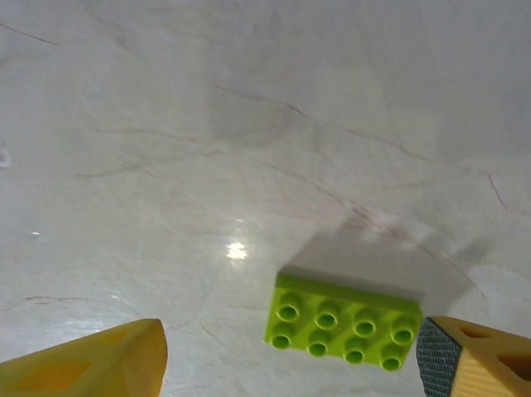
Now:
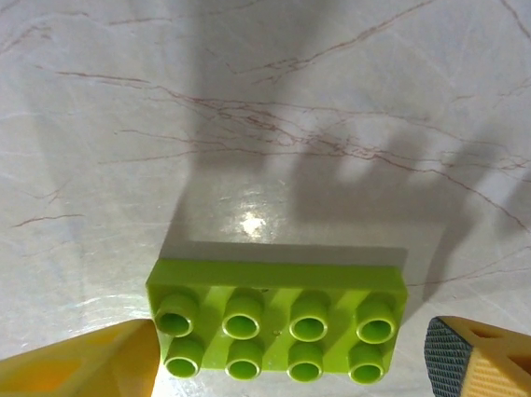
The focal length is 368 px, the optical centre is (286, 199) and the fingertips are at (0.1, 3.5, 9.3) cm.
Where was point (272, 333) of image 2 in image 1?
[338, 330]
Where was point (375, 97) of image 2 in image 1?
[420, 212]
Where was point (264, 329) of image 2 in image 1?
[338, 325]
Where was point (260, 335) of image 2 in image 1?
[335, 328]
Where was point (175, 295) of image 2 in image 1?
[289, 297]
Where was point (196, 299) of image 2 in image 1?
[300, 301]
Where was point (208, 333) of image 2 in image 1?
[301, 323]
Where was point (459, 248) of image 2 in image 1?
[453, 302]
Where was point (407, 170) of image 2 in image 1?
[430, 254]
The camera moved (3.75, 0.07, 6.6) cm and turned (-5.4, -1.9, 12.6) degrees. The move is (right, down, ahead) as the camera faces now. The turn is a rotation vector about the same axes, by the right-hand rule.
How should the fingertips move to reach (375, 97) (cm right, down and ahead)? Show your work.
In image 1: (420, 212)
Lens distortion: small
Corrected for the turn = (420, 212) rotated by (5.4, 1.9, -12.6) degrees = (430, 146)
Shift in x = 430 - 375 = 55 px
Pixels from centre = 430 - 286 = 144 px
Depth = (focal length * move right - pixels from centre * move ahead) / shift = (368 * 3.75 - 144 * 6.6) / 55 = (1380 - 950.4) / 55 = 429.6 / 55 = 7.8 cm
Right of the camera = (x - centre x) * depth / focal length = (375 - 286) * 7.8 / 368 = 1.9 cm
Down from the camera = (y - centre y) * depth / focal length = (97 - 199) * 7.8 / 368 = -2.2 cm
From the fingertips = (right, down, depth) - fingertips = (1.9, -2.2, 7.8) - (0.1, 3.5, 9.3) = (1.8, -5.7, -1.5) cm
Between the fingers? no
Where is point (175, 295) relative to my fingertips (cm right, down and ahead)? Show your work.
In image 1: (289, 297)
Lens distortion: small
Corrected for the turn = (289, 297) rotated by (5.4, 1.9, -12.6) degrees = (318, 257)
Shift in x = 318 - 175 = 143 px
Pixels from centre = 318 - 286 = 32 px
Depth = (focal length * move right - pixels from centre * move ahead) / shift = (368 * 3.75 - 32 * 6.6) / 143 = (1380 - 211.2) / 143 = 1168.8 / 143 = 8.2 cm
Right of the camera = (x - centre x) * depth / focal length = (175 - 286) * 8.2 / 368 = -2.5 cm
Down from the camera = (y - centre y) * depth / focal length = (295 - 199) * 8.2 / 368 = 2.1 cm
From the fingertips = (right, down, depth) - fingertips = (-2.5, 2.1, 8.2) - (0.1, 3.5, 9.3) = (-2.6, -1.4, -1.1) cm
Between the fingers? maybe
